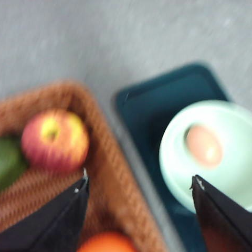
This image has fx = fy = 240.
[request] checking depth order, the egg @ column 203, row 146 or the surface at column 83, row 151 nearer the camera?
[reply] the surface at column 83, row 151
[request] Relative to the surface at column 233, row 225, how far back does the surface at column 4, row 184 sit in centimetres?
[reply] ~20.7 centimeters
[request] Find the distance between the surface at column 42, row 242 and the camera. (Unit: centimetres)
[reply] ~7.9 centimeters
